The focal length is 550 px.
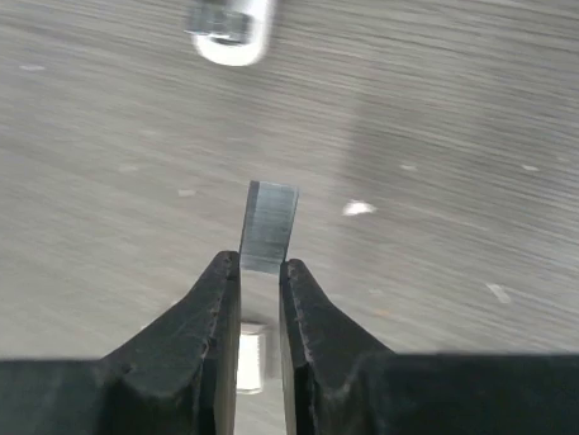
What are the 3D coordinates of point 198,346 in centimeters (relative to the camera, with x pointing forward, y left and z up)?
(8.4, 1.4, -2.0)

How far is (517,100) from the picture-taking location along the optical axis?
8.08 inches

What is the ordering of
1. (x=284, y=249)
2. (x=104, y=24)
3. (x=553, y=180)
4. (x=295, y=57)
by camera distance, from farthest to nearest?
1. (x=104, y=24)
2. (x=295, y=57)
3. (x=553, y=180)
4. (x=284, y=249)

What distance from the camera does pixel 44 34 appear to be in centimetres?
27.1

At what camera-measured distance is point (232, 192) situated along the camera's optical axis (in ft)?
0.828

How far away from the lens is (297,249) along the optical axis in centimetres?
24.7

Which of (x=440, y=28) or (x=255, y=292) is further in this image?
(x=255, y=292)

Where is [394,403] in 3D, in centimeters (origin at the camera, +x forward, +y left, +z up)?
(3.4, -0.6, -1.1)

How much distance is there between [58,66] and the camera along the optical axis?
272 millimetres

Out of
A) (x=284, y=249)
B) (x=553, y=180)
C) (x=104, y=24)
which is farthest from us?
(x=104, y=24)

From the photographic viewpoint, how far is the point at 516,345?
22.3 cm

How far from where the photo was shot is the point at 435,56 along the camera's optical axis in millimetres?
212

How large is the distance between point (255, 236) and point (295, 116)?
0.350 ft

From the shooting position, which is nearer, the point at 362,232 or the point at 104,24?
the point at 362,232

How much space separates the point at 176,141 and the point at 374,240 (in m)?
0.103

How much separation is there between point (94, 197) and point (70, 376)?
262 millimetres

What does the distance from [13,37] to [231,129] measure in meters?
0.134

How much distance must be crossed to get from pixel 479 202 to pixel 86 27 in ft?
0.655

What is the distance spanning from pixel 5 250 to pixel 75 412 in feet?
1.028

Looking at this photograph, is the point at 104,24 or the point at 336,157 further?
the point at 104,24

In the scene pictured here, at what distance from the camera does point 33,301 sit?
0.308 meters

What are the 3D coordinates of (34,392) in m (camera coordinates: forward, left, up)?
(0.032, 0.015, -0.010)

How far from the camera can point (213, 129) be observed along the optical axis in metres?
0.250
